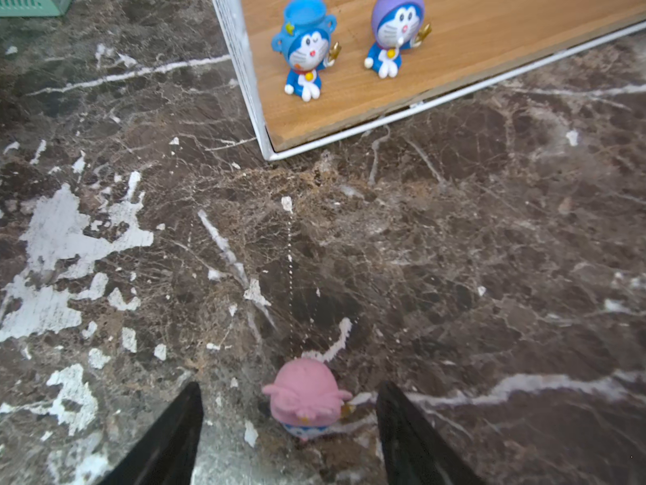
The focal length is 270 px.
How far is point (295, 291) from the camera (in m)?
0.159
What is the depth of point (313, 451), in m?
0.135
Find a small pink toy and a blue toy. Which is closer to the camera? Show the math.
Small pink toy: at (309, 399), depth ≈ 10.7 cm
Blue toy: at (303, 41), depth ≈ 14.8 cm
Depths: 10.7 < 14.8
Answer: small pink toy
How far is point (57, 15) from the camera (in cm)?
24.5
